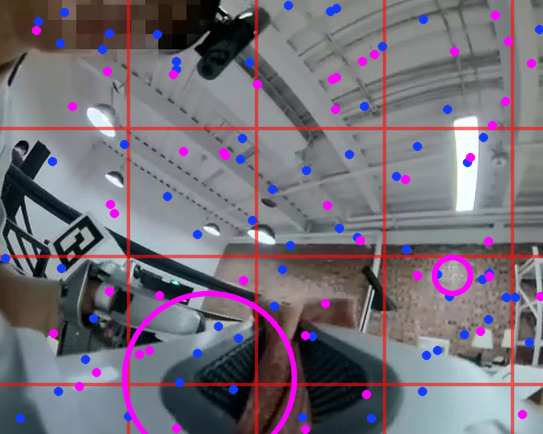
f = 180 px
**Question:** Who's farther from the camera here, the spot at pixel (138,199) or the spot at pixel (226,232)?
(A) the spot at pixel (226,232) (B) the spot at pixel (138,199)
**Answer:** A

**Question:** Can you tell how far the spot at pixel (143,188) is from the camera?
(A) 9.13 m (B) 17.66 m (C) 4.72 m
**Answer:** C

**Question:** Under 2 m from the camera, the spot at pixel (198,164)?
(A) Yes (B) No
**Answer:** B

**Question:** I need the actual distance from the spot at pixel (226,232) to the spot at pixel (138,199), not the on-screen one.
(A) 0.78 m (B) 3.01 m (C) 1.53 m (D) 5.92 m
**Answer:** B

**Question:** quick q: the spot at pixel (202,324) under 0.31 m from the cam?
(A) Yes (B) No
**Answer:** A

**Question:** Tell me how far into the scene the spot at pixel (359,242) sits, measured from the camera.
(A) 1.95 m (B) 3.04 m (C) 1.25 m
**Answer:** B

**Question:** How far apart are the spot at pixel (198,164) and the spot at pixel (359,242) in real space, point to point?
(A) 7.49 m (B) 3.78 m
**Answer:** B

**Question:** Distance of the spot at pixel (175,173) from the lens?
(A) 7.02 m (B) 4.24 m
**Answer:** B

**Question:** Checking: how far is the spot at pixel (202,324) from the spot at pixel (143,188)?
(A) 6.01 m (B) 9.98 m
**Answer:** A

